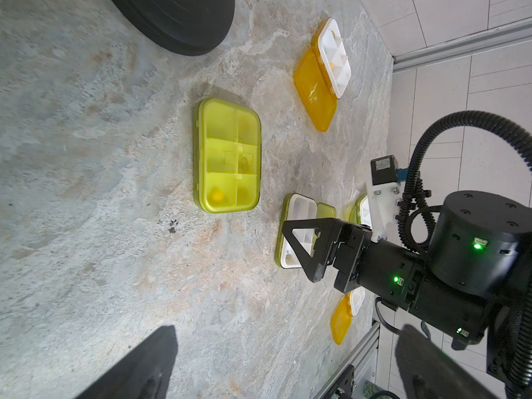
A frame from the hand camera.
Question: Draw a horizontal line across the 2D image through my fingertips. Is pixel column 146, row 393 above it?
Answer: No.

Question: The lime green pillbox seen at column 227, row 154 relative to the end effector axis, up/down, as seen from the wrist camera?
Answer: About 1.1 inches up.

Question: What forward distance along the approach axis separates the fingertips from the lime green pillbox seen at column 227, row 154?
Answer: Around 5.6 inches to go.

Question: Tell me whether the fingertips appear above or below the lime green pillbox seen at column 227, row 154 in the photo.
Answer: The fingertips appear below the lime green pillbox seen at column 227, row 154 in the photo.

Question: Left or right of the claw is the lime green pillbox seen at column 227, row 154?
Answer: Looks like left.

